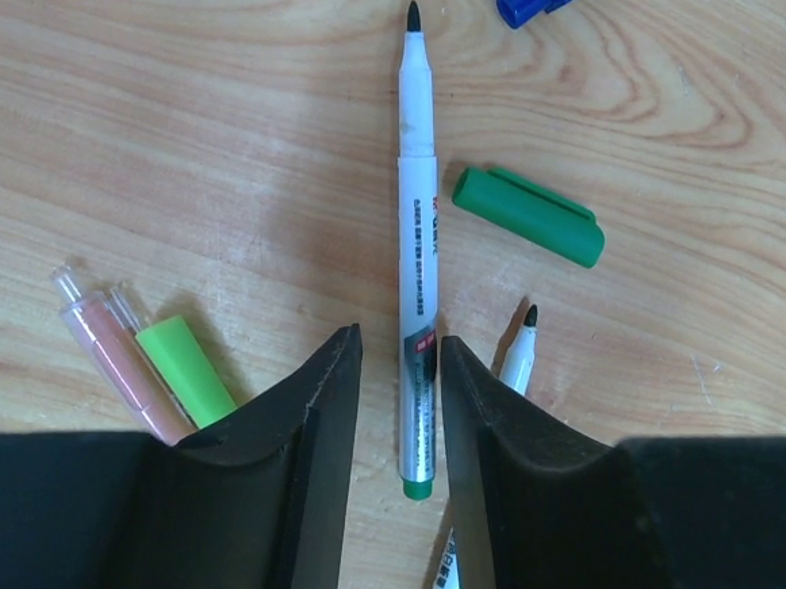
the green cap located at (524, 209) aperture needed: 0.013 metres.
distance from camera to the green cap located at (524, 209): 0.136 metres.
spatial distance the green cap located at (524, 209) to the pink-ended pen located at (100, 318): 0.113 metres.
